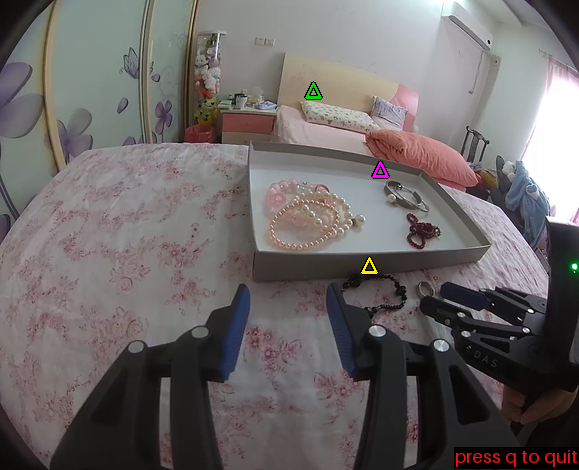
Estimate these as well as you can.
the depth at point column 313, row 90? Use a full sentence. Relative to the camera, point column 313, row 90 sits at a depth of 174.4 cm.
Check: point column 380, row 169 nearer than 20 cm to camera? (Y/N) N
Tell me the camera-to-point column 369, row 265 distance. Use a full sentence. The camera is separated from point column 369, row 265 by 17.7 cm.
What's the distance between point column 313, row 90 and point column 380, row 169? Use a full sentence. The Euclidean distance from point column 313, row 90 to point column 380, row 169 measures 187.0 cm.
